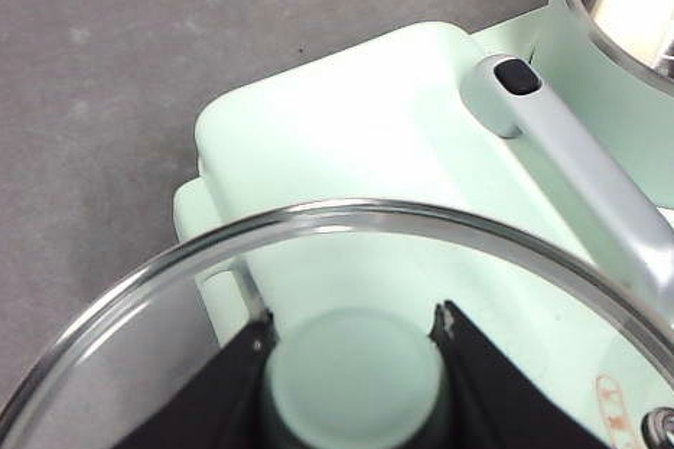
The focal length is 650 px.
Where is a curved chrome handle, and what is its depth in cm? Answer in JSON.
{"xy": [625, 234], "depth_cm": 25.9}
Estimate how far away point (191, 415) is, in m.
0.083
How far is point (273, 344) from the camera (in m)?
0.103
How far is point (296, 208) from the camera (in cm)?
16.6
